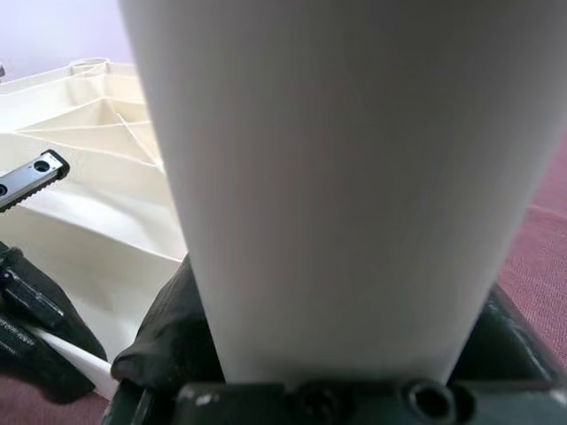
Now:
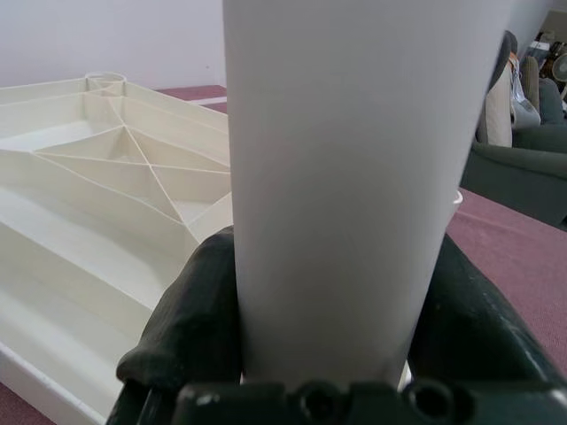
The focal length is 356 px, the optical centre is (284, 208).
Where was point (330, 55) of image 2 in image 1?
out of view
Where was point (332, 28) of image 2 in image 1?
out of view
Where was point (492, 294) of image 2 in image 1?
on the gripper
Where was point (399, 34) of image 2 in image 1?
out of view
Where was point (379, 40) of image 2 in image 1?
out of view
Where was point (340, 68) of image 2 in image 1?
out of view
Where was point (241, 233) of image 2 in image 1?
moved
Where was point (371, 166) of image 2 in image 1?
out of view
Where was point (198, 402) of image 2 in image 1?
on the gripper
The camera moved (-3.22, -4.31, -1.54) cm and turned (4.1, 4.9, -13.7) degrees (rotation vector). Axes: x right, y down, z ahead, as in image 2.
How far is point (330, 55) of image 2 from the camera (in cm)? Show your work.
Match in image 1: out of view, so can't triangulate
Depth by eye ≈ 5.0 cm
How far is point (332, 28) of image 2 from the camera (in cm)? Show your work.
Match in image 1: out of view, so can't triangulate
Depth by eye ≈ 4.9 cm
